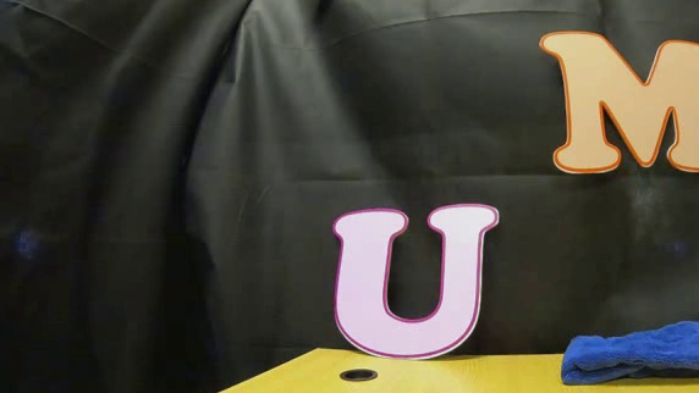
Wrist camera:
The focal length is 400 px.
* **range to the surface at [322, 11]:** 0.917m.
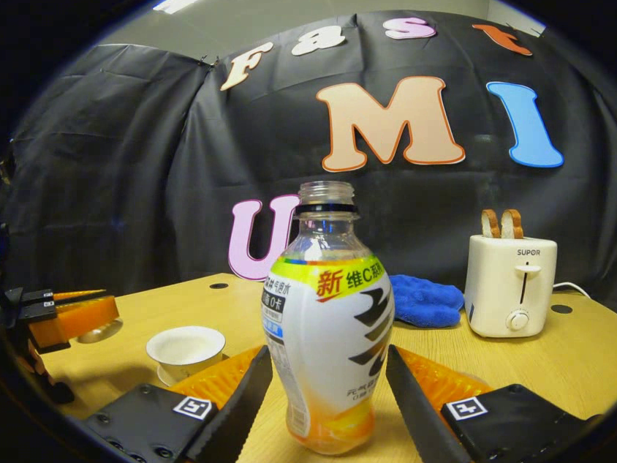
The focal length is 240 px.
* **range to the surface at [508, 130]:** 0.352m.
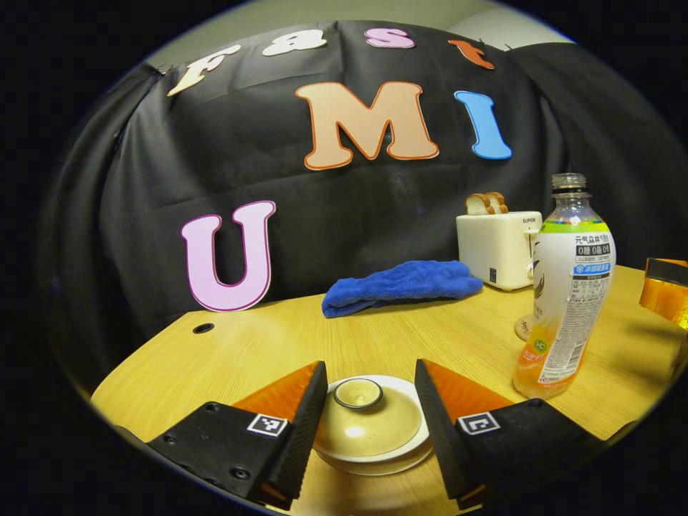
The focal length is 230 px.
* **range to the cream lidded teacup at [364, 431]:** 0.091m.
